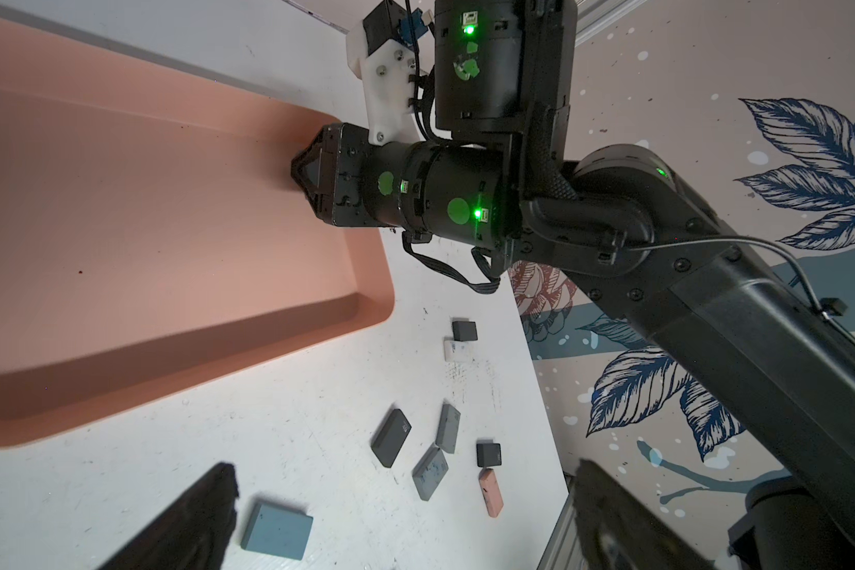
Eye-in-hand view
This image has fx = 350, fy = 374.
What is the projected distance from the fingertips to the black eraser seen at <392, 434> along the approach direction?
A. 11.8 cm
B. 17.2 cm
B. 17.2 cm
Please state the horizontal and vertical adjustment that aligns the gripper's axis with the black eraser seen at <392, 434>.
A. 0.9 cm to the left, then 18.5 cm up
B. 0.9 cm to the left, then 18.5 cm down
B. 0.9 cm to the left, then 18.5 cm down
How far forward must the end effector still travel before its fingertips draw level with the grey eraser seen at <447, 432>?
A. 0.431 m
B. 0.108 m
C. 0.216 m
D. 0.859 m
C. 0.216 m
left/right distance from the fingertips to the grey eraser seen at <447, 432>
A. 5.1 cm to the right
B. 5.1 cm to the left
A. 5.1 cm to the right
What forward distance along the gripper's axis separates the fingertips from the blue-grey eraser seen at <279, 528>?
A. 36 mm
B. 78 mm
B. 78 mm
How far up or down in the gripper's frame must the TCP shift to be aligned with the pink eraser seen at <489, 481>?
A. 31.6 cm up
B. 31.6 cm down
B. 31.6 cm down
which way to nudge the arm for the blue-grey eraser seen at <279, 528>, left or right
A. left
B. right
A. left
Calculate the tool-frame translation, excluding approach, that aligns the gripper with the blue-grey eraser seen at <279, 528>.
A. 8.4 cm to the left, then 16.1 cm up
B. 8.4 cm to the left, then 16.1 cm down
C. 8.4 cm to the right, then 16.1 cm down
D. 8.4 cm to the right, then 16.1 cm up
B. 8.4 cm to the left, then 16.1 cm down
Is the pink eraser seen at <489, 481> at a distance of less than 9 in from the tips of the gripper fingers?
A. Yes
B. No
B. No
